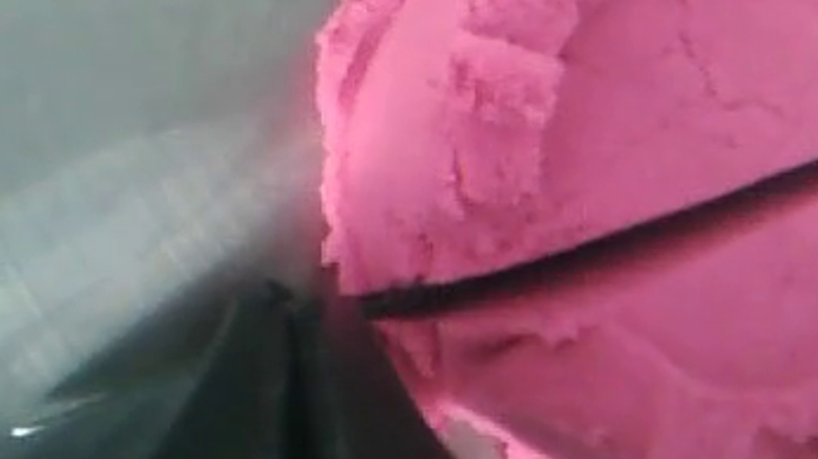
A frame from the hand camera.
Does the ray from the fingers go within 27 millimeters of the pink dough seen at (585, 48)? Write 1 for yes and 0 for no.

0

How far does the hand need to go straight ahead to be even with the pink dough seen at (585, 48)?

1.5 centimeters.

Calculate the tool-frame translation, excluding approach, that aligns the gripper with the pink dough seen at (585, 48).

Right: 3.0 centimeters / up: 3.1 centimeters.

